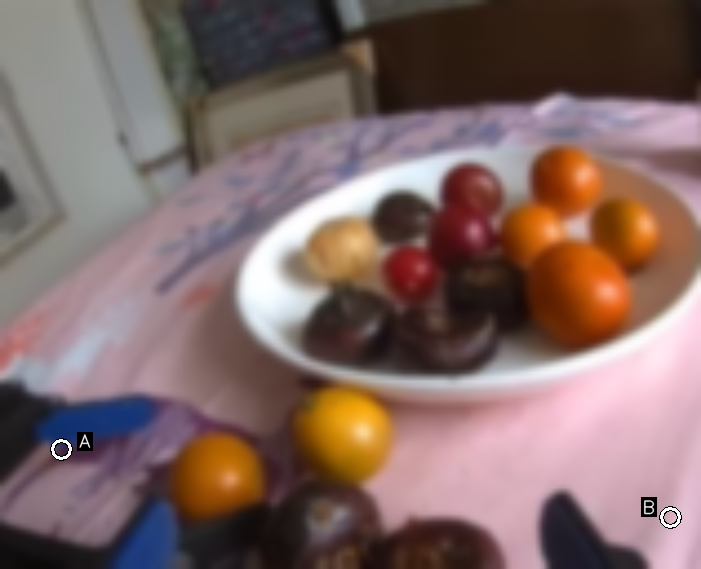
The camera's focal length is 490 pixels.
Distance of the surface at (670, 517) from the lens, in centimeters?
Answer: I'd estimate 12.2 cm.
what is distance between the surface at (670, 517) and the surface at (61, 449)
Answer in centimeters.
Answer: They're about 30.9 cm apart.
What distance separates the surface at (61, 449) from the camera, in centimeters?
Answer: I'd estimate 24.9 cm.
